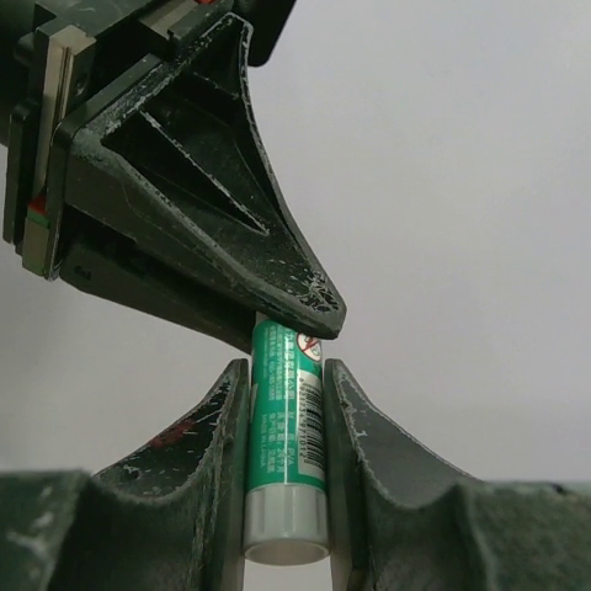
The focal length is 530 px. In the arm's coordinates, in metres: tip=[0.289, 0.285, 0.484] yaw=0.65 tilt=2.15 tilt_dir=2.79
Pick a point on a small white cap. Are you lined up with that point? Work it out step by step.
Small white cap: at (283, 532)
Where the gripper would land if lowered vertically: (290, 372)
Error right in the image ≈ 0.013 m
Error up in the image ≈ -0.049 m
Image right, in the arm's axes = (cos(yaw), sin(yaw)) = (cos(0.65), sin(0.65)) = (0.796, 0.605)
Image up, in the arm's axes = (-sin(yaw), cos(yaw)) = (-0.605, 0.796)
Move = error right · image right + error up · image up = 0.013 · (0.796, 0.605) + (-0.049) · (-0.605, 0.796) = (0.040, -0.031) m
Target = tip + move = (0.289, 0.285) + (0.040, -0.031) = (0.329, 0.254) m
Length of the move = √(0.040² + (-0.031)²) = 0.051 m
Lined up (within 0.02 m)? 0.051 ≥ 0.02, so no
